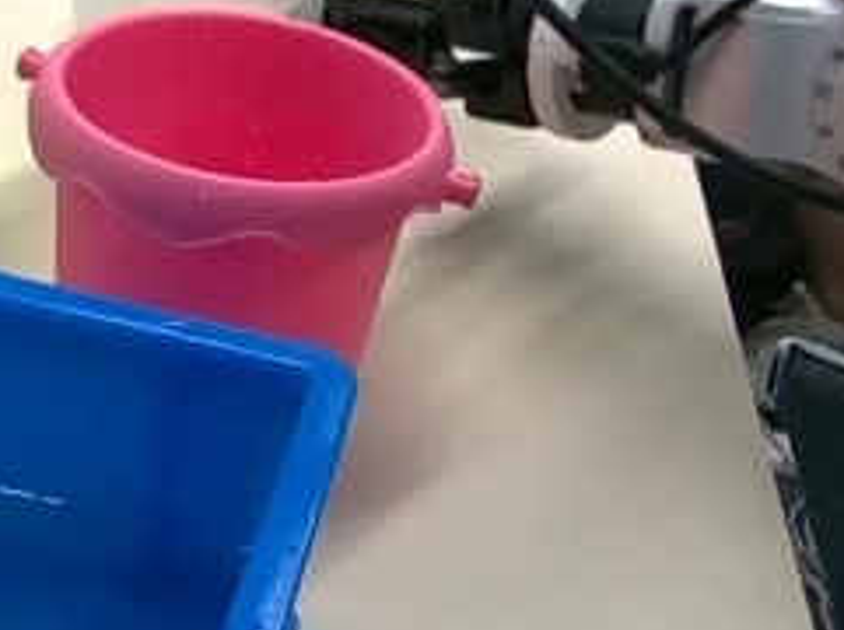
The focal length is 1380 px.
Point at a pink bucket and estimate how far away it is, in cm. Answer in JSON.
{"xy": [187, 117], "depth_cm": 41.4}
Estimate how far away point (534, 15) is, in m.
0.46
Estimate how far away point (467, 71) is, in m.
0.48
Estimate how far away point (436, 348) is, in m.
0.47
